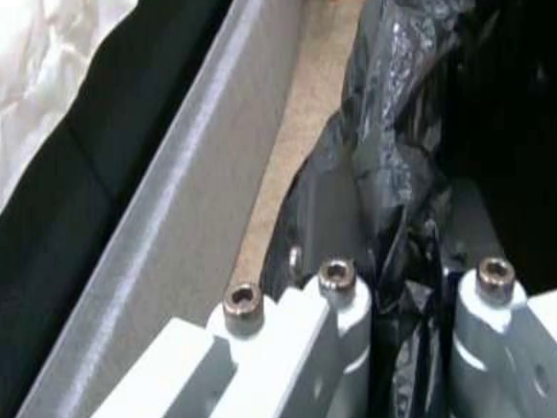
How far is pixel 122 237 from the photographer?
0.535 meters

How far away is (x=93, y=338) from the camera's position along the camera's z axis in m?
0.478

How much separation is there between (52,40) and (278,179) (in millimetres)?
414

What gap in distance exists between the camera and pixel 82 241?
506mm

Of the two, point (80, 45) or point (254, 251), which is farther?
point (254, 251)

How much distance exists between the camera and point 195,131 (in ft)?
2.036

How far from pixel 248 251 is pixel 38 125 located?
1.130ft

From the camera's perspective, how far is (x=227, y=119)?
673 mm

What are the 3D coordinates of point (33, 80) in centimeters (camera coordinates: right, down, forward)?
(-19.9, -8.0, 40.7)

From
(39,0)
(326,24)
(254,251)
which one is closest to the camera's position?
(39,0)

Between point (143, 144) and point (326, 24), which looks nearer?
point (143, 144)

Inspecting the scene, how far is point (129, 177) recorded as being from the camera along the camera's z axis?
0.564m

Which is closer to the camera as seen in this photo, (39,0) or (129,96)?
(39,0)

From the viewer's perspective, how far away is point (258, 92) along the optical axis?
77.2 cm

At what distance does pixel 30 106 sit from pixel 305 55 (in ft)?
2.068

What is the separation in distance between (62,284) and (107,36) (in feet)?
0.658

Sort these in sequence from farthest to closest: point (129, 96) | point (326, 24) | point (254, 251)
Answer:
point (326, 24) → point (254, 251) → point (129, 96)

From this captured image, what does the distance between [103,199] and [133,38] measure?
146 mm

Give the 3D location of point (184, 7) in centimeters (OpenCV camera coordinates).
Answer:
(-12.9, -21.1, 66.2)

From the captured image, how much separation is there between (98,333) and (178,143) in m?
0.203

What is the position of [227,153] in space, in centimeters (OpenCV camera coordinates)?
(-7.1, -6.0, 67.8)

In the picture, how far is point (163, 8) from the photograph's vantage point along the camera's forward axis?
61.8 cm

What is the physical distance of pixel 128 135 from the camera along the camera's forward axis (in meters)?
0.561
